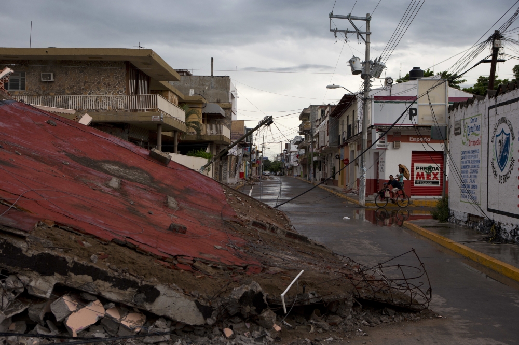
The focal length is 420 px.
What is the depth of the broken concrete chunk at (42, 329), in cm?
350.6
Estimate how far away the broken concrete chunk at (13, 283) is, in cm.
346.5
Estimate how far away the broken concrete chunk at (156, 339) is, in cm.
371.7
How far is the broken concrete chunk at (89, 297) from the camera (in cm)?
364.8
